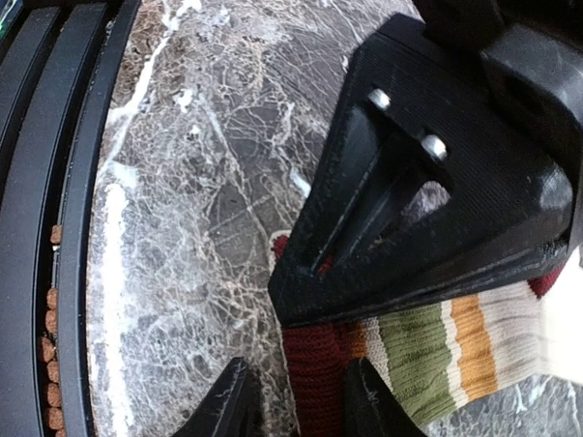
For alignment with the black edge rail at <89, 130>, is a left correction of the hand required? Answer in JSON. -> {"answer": true}
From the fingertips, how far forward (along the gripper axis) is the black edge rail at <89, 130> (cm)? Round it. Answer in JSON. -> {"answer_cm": 5}
